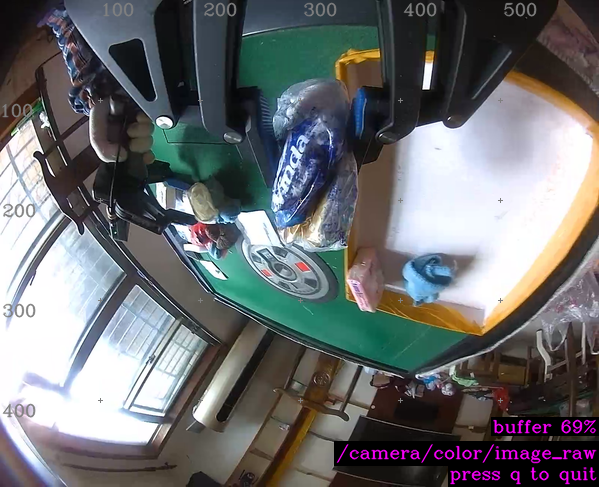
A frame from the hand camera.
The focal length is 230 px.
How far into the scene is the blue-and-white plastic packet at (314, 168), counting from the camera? 9.0 centimetres
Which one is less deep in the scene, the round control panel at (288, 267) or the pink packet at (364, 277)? the pink packet
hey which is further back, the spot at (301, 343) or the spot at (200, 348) the spot at (200, 348)
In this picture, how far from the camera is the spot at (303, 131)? 8.8 centimetres
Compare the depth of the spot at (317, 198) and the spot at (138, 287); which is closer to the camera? the spot at (317, 198)
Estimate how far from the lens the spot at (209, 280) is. 77.8 centimetres
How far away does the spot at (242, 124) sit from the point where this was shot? 7.5 centimetres
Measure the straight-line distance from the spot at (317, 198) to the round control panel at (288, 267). 34.2 centimetres
